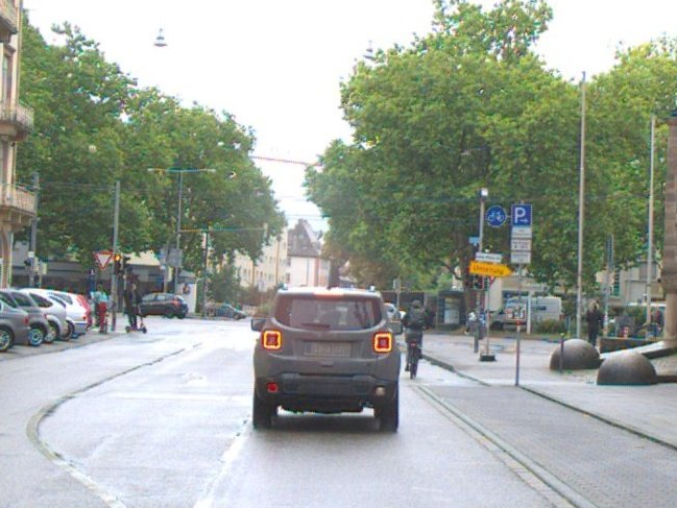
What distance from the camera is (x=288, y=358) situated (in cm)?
1977

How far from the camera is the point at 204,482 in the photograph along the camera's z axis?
14.0m

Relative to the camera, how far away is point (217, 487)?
44.3 ft

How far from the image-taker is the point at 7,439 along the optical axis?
17.8 metres

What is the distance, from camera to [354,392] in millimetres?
19691

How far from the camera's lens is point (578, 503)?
518 inches

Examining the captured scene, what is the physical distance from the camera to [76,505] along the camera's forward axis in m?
12.3

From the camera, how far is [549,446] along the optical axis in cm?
1820
